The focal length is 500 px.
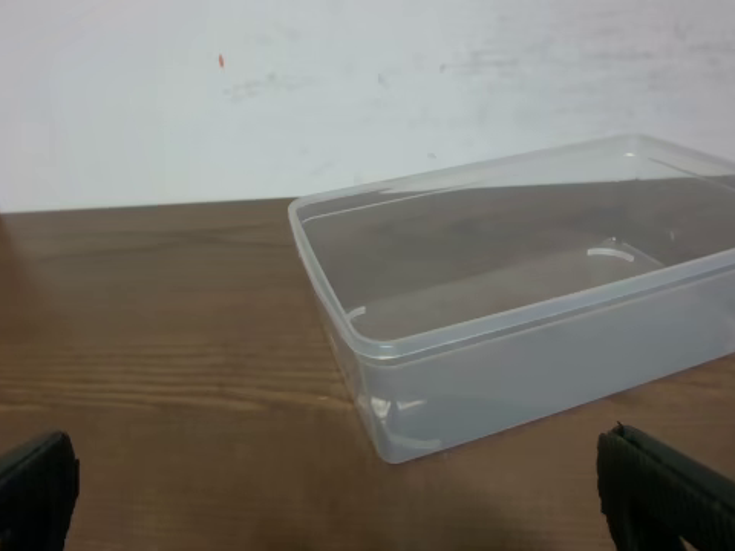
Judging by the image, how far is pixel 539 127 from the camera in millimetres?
567

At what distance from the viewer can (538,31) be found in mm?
511

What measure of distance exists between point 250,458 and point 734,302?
0.980 ft

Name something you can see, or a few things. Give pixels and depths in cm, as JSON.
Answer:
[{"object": "table", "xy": [95, 337], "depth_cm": 40.7}]

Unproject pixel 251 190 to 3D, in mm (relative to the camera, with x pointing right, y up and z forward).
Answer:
(-145, 106, 621)

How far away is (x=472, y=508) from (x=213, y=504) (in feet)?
0.457

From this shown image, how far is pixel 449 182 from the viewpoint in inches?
15.56

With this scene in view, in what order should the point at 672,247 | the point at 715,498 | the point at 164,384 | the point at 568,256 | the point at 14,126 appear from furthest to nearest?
the point at 14,126 → the point at 568,256 → the point at 672,247 → the point at 164,384 → the point at 715,498

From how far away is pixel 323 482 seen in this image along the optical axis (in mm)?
276

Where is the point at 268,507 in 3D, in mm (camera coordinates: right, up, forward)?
(-53, -125, 266)

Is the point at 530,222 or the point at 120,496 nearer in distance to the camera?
the point at 120,496

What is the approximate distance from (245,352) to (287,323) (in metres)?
0.043

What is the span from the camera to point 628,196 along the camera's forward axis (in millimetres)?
441

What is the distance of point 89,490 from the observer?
282 millimetres

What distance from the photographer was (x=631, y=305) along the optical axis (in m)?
0.258

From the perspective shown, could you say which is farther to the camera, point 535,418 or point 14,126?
point 14,126

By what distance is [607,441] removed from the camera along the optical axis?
8.6 centimetres

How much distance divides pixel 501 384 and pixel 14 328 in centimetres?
41.5
